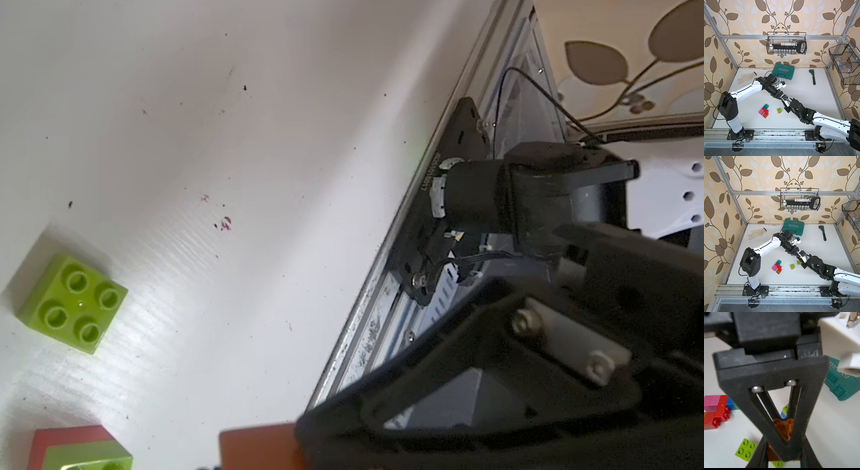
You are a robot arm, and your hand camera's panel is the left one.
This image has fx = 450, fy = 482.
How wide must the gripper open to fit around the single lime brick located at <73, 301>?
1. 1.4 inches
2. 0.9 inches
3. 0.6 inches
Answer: 1
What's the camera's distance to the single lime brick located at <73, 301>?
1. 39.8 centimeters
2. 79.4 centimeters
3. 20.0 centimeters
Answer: 3
